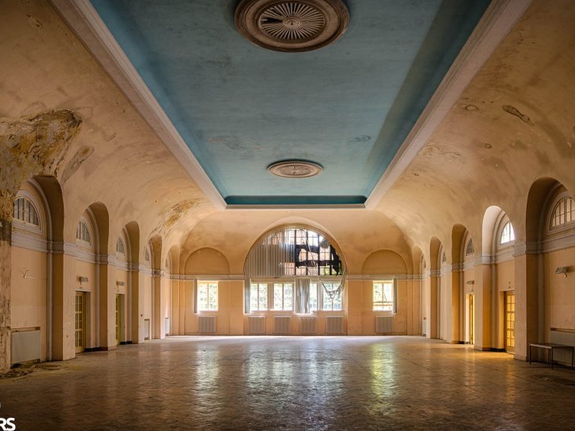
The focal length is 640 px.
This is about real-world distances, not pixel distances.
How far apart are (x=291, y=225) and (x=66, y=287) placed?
1910 cm

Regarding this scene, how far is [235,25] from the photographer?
1155cm

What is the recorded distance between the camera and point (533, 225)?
18.7m

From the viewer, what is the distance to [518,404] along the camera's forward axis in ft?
35.3

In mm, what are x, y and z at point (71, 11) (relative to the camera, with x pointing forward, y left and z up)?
(10332, 3505, 3300)

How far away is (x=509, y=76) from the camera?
519 inches

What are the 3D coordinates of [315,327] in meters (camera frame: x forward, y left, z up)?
(36.86, -1.57, -6.40)

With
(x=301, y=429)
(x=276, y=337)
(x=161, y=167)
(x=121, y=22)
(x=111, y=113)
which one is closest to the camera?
(x=301, y=429)

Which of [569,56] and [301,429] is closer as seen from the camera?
[301,429]

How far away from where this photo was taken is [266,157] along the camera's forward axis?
73.0ft

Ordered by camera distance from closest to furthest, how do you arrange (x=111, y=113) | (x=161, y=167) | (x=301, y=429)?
(x=301, y=429), (x=111, y=113), (x=161, y=167)

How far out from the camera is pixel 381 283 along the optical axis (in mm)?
36840

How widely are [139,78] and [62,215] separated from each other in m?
6.58

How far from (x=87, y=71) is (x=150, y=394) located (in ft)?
21.2

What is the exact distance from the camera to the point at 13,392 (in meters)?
12.0

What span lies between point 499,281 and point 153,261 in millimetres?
16764

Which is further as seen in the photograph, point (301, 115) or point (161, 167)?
point (161, 167)

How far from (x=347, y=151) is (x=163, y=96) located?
304 inches

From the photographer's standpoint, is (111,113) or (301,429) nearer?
(301,429)

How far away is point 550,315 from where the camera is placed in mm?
18267

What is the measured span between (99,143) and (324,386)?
29.7 ft

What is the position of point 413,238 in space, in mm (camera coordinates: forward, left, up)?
(33777, -6569, -1217)

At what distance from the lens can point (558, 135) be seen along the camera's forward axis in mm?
14524
